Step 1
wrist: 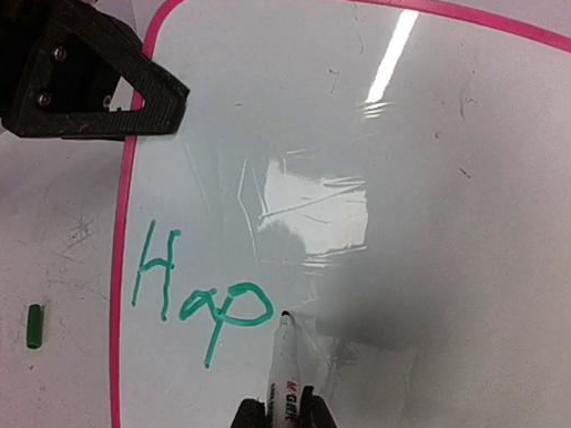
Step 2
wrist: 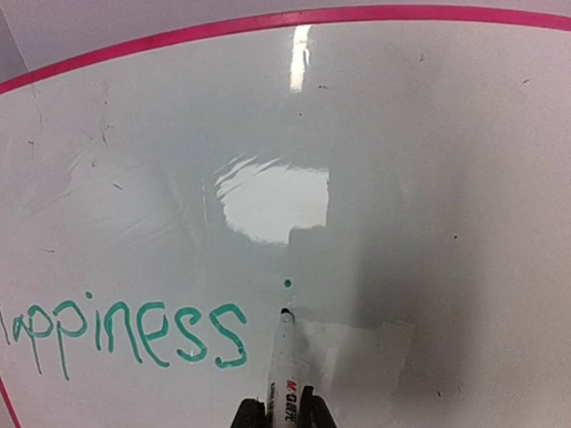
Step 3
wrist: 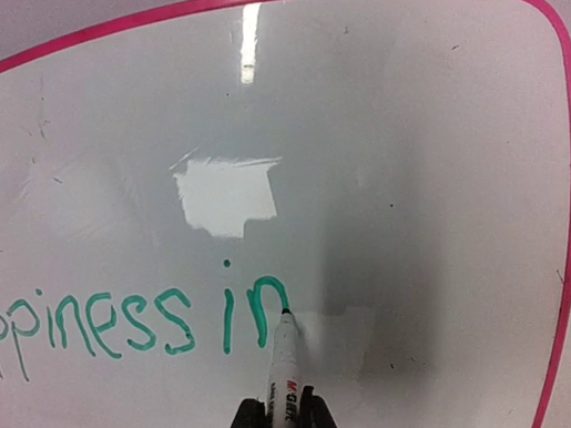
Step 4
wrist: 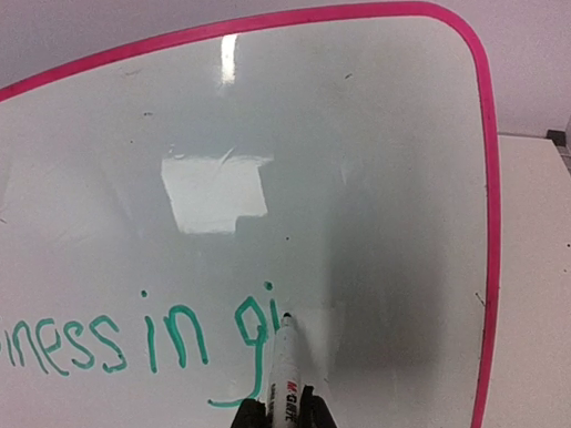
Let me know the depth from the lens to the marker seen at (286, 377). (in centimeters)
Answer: 9.4 cm
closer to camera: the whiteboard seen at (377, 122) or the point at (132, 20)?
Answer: the whiteboard seen at (377, 122)
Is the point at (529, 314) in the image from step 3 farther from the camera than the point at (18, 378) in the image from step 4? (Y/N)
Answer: N
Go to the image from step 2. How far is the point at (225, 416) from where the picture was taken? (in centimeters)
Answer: 16.1 cm
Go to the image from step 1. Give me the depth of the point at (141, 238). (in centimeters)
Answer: 16.0 cm
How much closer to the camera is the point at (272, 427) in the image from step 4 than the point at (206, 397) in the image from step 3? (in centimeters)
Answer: 8.0 cm
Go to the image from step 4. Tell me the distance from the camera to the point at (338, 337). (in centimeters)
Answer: 15.2 cm
